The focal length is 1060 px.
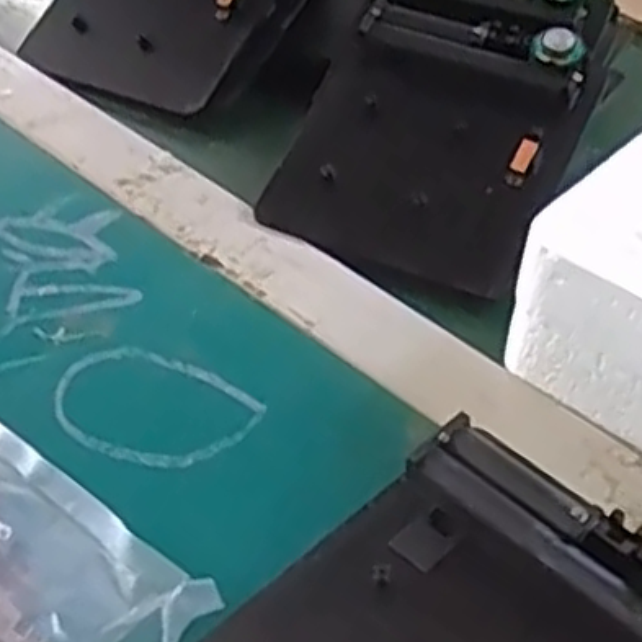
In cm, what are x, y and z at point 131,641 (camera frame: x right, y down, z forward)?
(-5.0, 8.5, 27.8)

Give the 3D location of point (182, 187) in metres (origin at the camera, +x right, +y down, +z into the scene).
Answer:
(-0.059, -0.056, 0.452)

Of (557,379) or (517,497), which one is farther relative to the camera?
(557,379)

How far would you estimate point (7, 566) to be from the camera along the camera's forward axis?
0.943 feet

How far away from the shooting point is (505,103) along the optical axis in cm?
45.4

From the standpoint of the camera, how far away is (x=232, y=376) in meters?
0.37

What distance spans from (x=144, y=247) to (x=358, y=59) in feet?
0.44

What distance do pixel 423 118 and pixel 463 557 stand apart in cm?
22.7

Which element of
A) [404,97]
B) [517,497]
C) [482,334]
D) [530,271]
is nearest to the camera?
[517,497]

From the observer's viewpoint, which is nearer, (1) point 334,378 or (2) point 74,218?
(1) point 334,378

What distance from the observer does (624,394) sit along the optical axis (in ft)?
1.14

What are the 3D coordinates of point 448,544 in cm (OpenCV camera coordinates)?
(3.6, 6.3, 29.5)

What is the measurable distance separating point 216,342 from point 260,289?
33 millimetres

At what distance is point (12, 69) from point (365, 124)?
18.7cm

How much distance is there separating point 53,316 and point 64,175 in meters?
0.09

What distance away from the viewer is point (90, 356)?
0.37 m

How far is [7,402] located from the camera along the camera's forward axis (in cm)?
35.4

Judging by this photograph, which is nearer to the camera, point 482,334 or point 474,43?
point 482,334

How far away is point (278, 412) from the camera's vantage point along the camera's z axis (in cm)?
35.6

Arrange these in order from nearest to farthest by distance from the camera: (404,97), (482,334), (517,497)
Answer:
1. (517,497)
2. (482,334)
3. (404,97)

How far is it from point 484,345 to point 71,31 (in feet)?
0.92

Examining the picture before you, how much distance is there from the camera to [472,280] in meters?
0.41

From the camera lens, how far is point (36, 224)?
1.405ft
